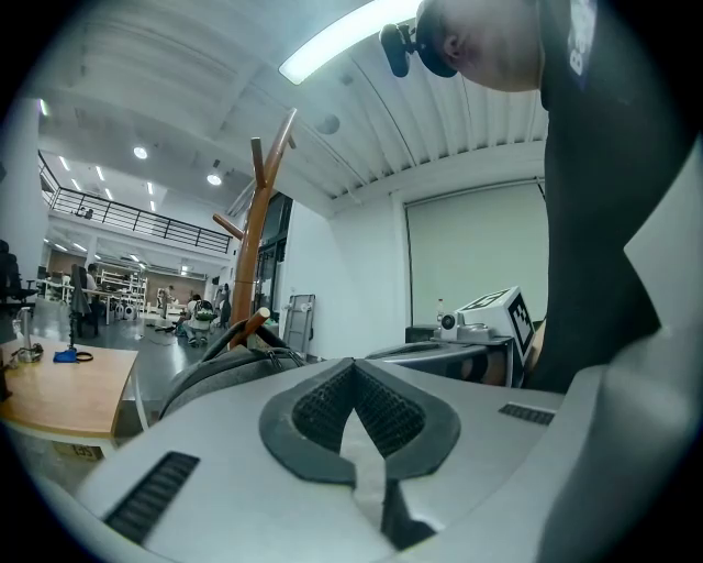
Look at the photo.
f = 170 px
**When you look at this photo, can you tell me which of the two, the surface at (473, 297) or the surface at (370, 334), is positioned farther away from the camera that took it? Use a full sentence.**
Of the surface at (473, 297) and the surface at (370, 334), the one with the larger depth is the surface at (370, 334).

**Please report the distance between the lens and the surface at (349, 130). In meters, please. Use a full sentence.**
The surface at (349, 130) appears at a camera distance of 1.35 m.

**Is the surface at (399, 363) nearer to the point the photo was taken from than the surface at (482, 262)? True or false?**
true

**Guess how far the surface at (385, 170) is from the lens. In meters, please. Use a full sentence.**
The camera sees the surface at (385, 170) at a depth of 1.94 m.

